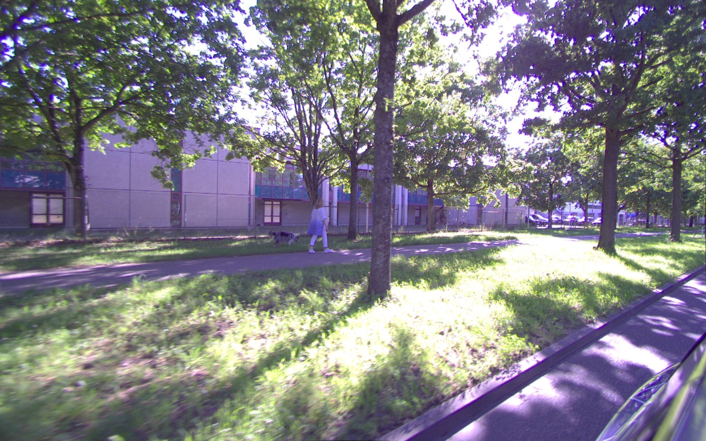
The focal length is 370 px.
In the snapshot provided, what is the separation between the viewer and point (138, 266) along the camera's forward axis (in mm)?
7742

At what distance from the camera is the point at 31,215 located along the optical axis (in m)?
26.8

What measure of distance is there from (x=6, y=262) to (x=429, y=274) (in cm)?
881

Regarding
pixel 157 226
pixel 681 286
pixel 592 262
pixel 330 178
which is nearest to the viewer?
pixel 681 286

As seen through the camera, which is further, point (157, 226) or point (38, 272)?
point (157, 226)

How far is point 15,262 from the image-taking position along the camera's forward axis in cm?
751

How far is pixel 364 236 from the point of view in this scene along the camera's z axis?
57.1ft

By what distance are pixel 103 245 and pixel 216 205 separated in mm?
16461

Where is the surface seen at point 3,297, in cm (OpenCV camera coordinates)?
(-454, 104, 481)

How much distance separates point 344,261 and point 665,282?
7.18m

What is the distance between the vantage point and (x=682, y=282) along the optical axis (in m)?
8.41

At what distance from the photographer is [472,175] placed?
20.8 m

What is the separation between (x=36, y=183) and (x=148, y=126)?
17122 mm

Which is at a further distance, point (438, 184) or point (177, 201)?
point (438, 184)

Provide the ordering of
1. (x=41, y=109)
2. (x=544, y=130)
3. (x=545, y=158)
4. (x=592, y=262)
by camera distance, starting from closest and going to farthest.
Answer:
(x=592, y=262)
(x=41, y=109)
(x=544, y=130)
(x=545, y=158)

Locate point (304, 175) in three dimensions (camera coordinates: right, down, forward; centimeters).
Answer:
(-234, -207, 1944)

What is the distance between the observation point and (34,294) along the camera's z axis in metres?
5.15

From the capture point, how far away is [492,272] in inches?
346

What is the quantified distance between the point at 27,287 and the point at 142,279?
1.54 metres

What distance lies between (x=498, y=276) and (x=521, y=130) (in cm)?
743

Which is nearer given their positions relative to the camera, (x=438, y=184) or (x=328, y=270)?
(x=328, y=270)

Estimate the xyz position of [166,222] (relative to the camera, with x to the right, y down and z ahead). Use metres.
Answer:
(-12.65, 0.41, 25.32)

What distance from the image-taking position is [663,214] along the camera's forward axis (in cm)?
5786
